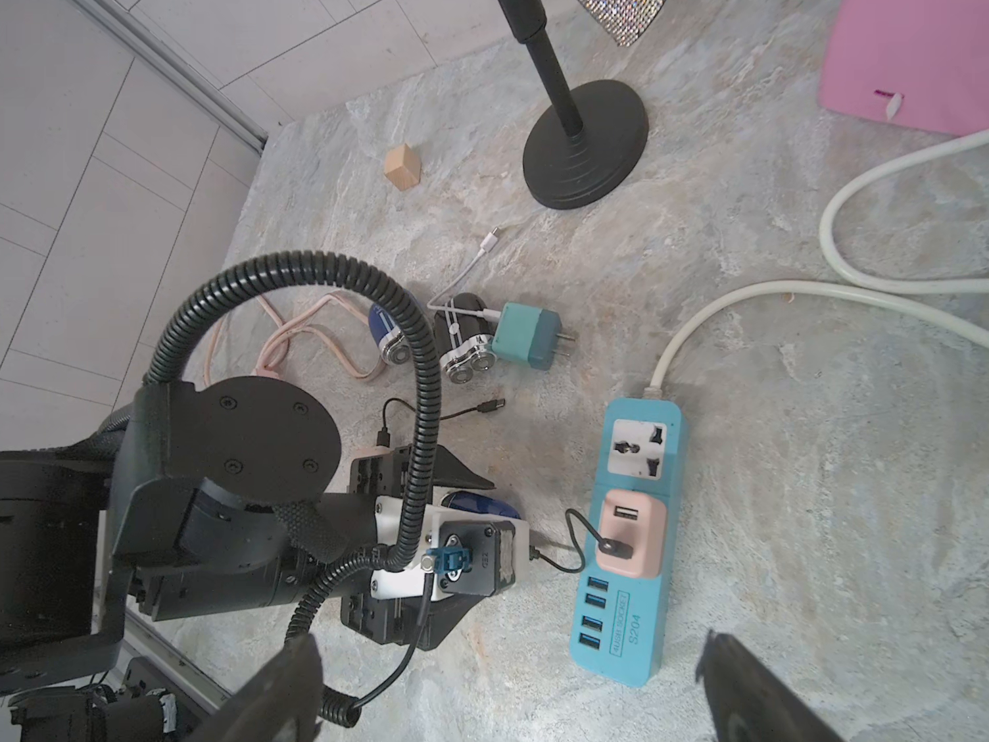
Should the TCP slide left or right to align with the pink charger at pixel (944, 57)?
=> Hmm, right.
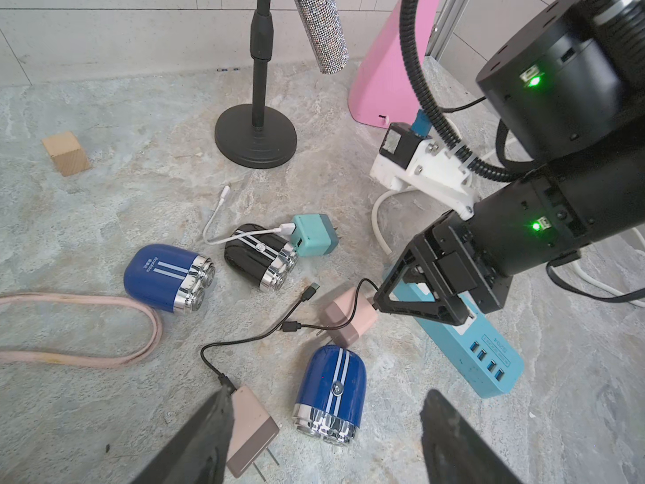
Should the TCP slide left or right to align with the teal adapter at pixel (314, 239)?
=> Hmm, left.
